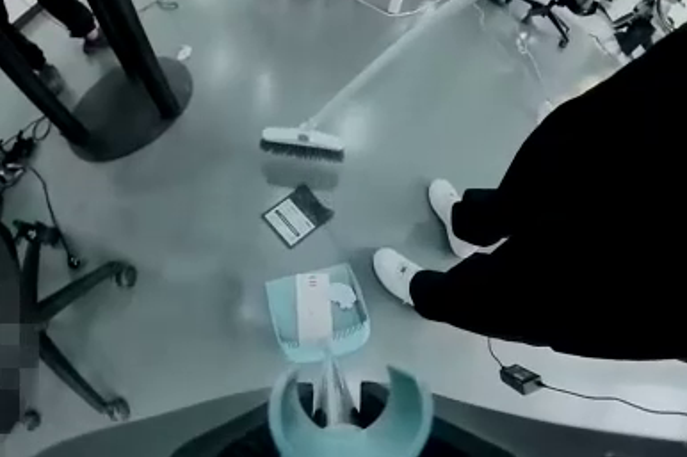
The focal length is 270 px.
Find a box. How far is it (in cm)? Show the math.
Pixel: (294, 214)
Edge pixels: (274, 234), (317, 199)
Apparent span = √((317 - 274)² + (234 - 199)²) = 55 px
Physical span ≈ 17.3 cm
Depth = focal length × physical span / apparent span = 270 × 17.3 / 55 = 84.9 cm
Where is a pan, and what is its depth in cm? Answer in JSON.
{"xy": [314, 308], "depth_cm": 72.5}
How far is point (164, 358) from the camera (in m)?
0.658
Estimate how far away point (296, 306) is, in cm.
72.5
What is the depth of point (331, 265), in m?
0.791
